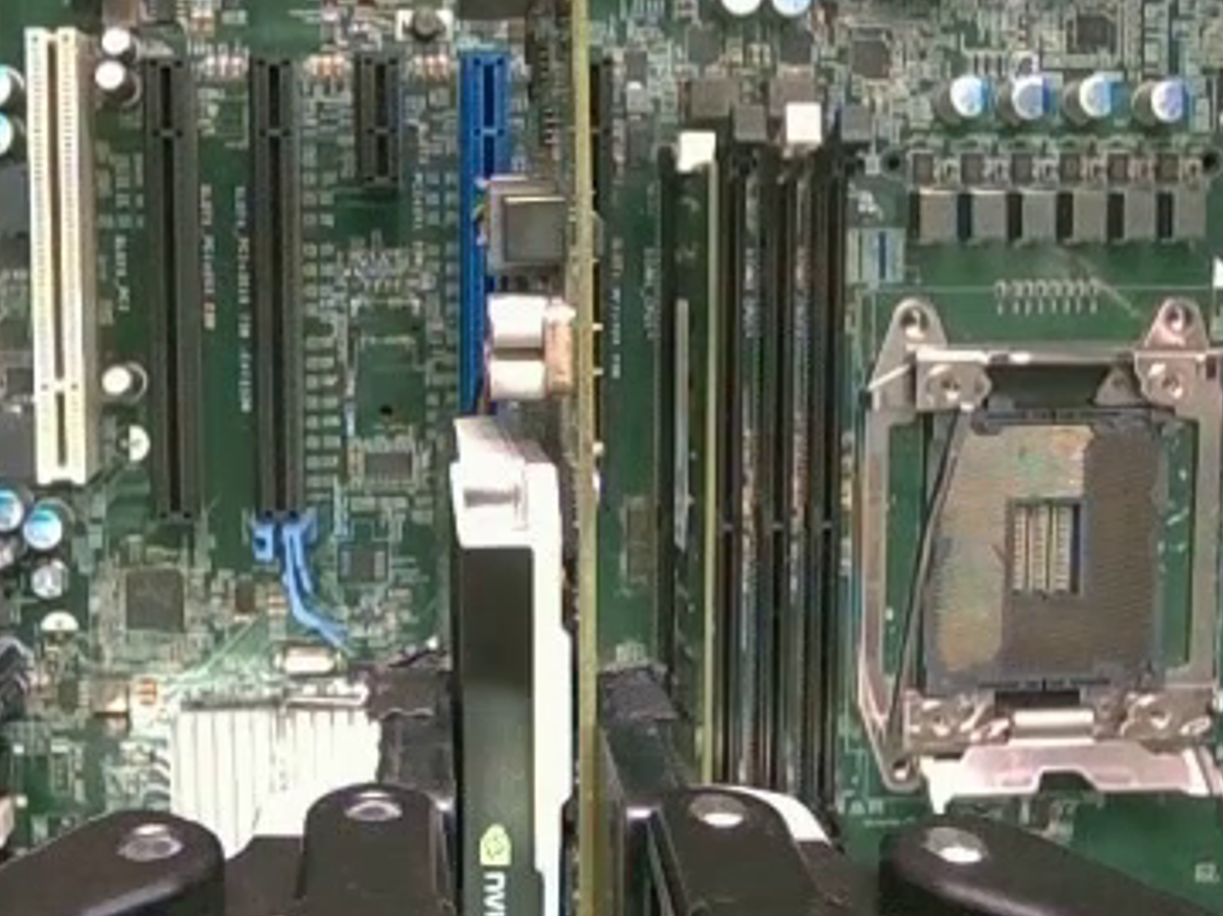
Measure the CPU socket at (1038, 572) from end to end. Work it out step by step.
Physical size ≈ 8.9 cm
Edge pixels: (1036, 789), (1042, 343)
Size in pixels = √((1042 − 1036)² + (789 − 343)²) = 446 px
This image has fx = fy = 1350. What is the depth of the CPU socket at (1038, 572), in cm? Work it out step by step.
Distance = focal length × physical size / size in pixels = 1350 × 8.9 / 446 = 26.9 cm
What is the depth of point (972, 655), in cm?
27.4
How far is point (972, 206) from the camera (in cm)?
26.3
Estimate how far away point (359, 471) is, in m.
0.269
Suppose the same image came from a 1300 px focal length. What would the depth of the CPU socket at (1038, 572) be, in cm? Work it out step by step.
Distance = focal length × physical size / size in pixels = 1300 × 8.9 / 446 = 25.9 cm
